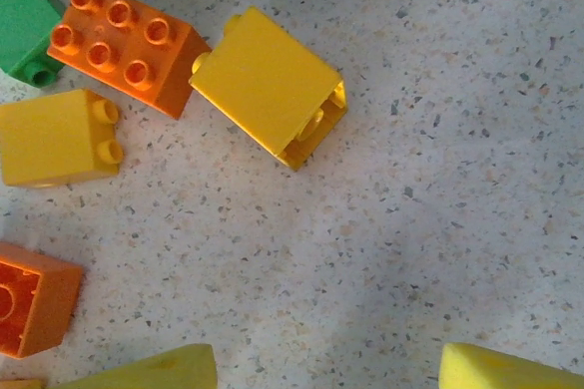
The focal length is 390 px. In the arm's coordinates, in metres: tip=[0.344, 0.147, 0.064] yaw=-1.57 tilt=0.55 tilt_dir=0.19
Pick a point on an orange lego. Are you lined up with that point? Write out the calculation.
Orange lego: pixel (125, 45)
Where the gripper would land: (342, 322)
Offset right in the picture ≈ -0.075 m
Offset up in the picture ≈ 0.101 m
Picture right, in the arm's axes = (cos(yaw), sin(yaw)) = (cos(-1.57), sin(-1.57)) = (0.001, -1.000)
Picture up, in the arm's axes = (-sin(yaw), cos(yaw)) = (1.000, 0.001)
Move = offset right × picture right + offset up × picture up = -0.075 × (0.001, -1.000) + 0.101 × (1.000, 0.001) = (0.101, 0.075) m
Target = tip + move = (0.344, 0.147) + (0.101, 0.075) = (0.445, 0.222) m
Length of the move = √(0.101² + 0.075²) = 0.126 m
Lined up (within 0.02 m)? 0.126 ≥ 0.02, so no
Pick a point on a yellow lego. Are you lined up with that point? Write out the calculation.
Yellow lego: pixel (270, 85)
Where the gripper would land: (342, 322)
Offset right in the picture ≈ -0.019 m
Offset up in the picture ≈ 0.078 m
Picture right, in the arm's axes = (cos(yaw), sin(yaw)) = (cos(-1.57), sin(-1.57)) = (0.001, -1.000)
Picture up, in the arm's axes = (-sin(yaw), cos(yaw)) = (1.000, 0.001)
Move = offset right × picture right + offset up × picture up = -0.019 × (0.001, -1.000) + 0.078 × (1.000, 0.001) = (0.078, 0.019) m
Target = tip + move = (0.344, 0.147) + (0.078, 0.019) = (0.422, 0.166) m
Length of the move = √(0.078² + 0.019²) = 0.080 m
Lined up (within 0.02 m)? 0.080 ≥ 0.02, so no
